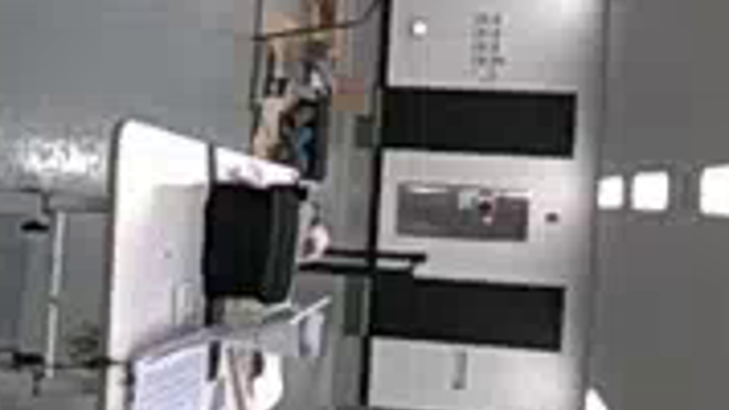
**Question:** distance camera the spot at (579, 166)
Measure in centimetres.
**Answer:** Close to 856.6 cm.

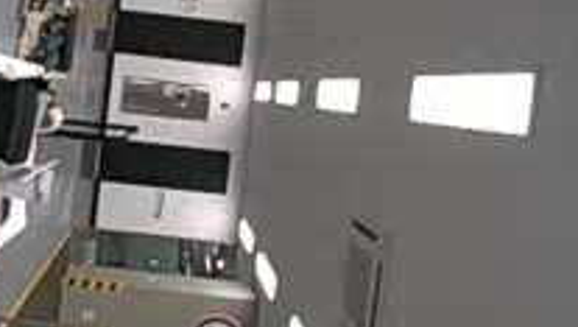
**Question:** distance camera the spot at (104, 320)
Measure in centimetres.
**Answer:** Close to 748.0 cm.

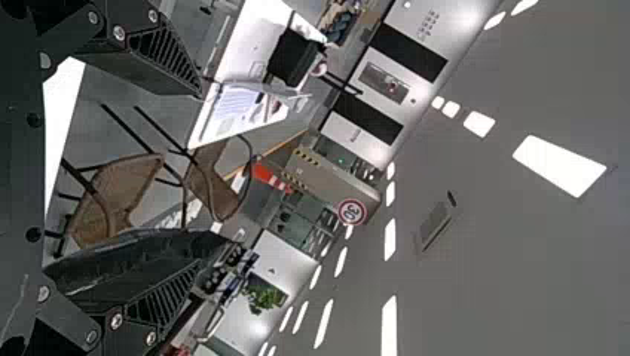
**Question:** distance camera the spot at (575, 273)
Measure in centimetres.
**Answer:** Close to 184.8 cm.

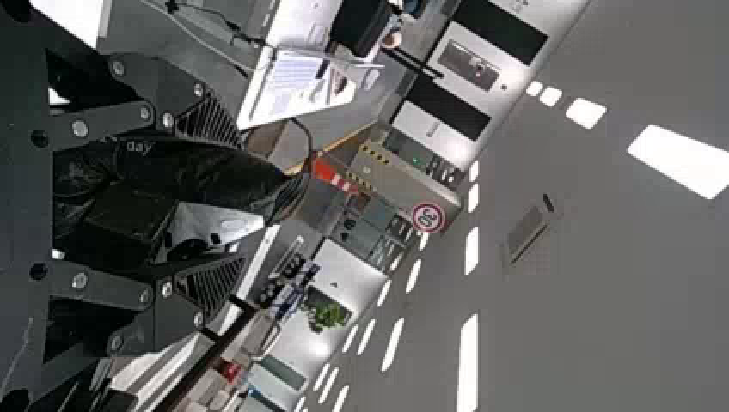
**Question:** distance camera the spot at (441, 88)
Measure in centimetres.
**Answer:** Close to 862.9 cm.

